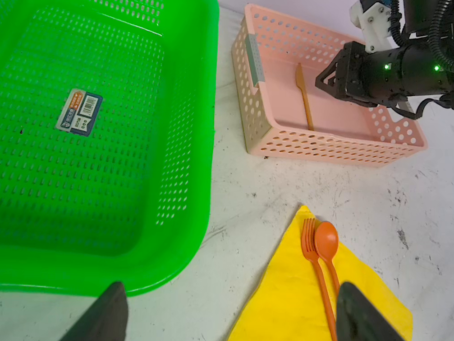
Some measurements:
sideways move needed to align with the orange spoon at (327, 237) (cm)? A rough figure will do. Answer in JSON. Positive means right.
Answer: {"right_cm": 12}
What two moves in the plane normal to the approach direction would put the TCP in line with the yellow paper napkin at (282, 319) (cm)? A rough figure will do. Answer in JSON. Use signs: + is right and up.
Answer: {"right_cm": 5, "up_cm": -23}
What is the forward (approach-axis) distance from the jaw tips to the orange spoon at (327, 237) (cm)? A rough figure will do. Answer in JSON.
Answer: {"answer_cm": 23}
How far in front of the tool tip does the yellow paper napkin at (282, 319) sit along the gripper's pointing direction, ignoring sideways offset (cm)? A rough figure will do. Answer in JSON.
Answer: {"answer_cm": 15}
